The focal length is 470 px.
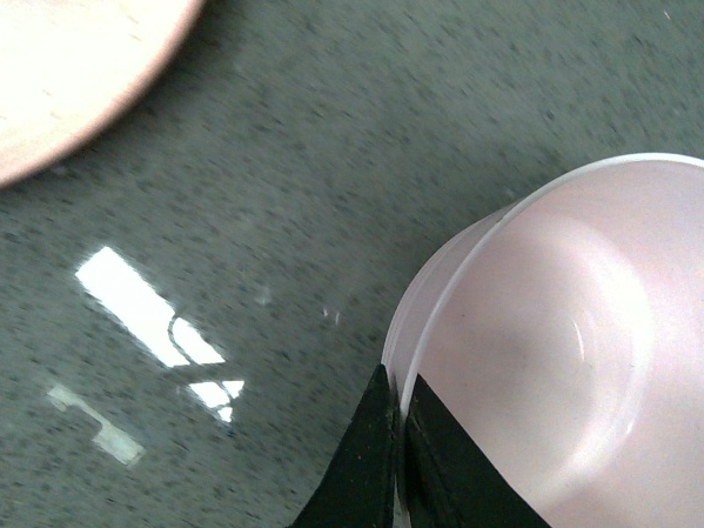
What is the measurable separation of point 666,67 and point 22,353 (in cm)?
26.7

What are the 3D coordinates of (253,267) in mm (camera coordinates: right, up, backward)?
(-35, -1, -166)

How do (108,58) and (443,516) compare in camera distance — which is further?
(108,58)

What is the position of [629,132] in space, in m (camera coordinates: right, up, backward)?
(0.111, 0.053, -0.188)

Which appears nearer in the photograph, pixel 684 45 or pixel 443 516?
pixel 443 516

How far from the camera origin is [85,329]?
0.159m

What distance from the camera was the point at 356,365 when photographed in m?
0.170

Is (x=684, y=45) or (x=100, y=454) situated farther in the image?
(x=684, y=45)

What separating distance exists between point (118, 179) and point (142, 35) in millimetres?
48

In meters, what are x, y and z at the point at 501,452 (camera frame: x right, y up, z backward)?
(0.050, -0.062, -0.154)

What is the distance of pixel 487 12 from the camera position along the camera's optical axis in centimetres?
18.2

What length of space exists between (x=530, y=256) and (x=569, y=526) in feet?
0.274

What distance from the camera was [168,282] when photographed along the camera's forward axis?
6.40 inches

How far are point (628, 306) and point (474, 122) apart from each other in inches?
3.33

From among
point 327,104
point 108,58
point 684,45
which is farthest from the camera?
point 684,45

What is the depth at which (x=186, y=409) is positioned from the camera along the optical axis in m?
0.162

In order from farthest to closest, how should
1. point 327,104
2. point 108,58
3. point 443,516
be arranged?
point 327,104 > point 108,58 > point 443,516

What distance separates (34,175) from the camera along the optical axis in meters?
0.158

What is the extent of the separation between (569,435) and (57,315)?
18.0cm

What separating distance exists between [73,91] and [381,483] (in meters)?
0.149

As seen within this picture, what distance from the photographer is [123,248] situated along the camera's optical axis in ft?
0.528

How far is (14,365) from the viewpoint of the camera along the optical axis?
0.155 metres

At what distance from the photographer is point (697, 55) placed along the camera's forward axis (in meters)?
0.194
